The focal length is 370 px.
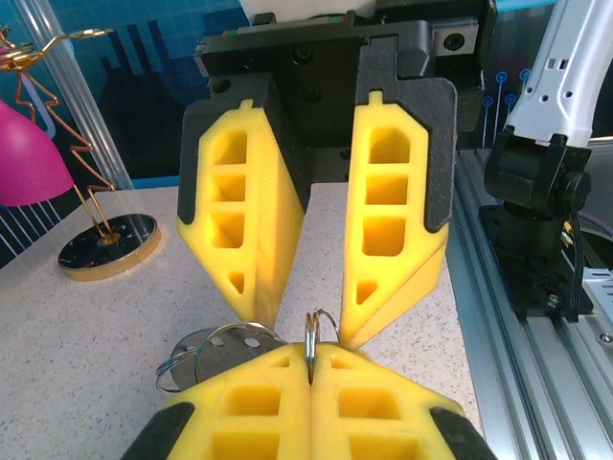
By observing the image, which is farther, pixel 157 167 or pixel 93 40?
pixel 157 167

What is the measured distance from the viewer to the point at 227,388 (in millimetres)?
70

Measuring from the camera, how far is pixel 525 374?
322 mm

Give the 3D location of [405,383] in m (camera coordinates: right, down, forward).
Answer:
(0.019, 0.029, 0.071)

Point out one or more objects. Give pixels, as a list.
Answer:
- thin metal keyring [312,335]

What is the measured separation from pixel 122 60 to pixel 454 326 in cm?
74.9

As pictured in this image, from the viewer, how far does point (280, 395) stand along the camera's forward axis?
7.0 centimetres

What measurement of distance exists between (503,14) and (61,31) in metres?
0.782

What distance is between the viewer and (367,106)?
0.100 m

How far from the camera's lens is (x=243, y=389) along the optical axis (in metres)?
0.071

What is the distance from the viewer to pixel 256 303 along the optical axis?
0.102 m

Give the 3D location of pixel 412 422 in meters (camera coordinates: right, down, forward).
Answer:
(0.017, 0.031, 0.059)

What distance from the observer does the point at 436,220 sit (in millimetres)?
90

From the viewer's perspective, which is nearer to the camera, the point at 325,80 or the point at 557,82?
the point at 325,80

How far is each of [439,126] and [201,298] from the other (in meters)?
0.430

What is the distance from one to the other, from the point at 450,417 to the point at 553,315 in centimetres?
37.9

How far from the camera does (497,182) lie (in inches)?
15.07

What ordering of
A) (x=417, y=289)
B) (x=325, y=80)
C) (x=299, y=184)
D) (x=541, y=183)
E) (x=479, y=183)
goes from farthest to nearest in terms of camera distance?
(x=479, y=183) > (x=541, y=183) > (x=299, y=184) > (x=325, y=80) > (x=417, y=289)
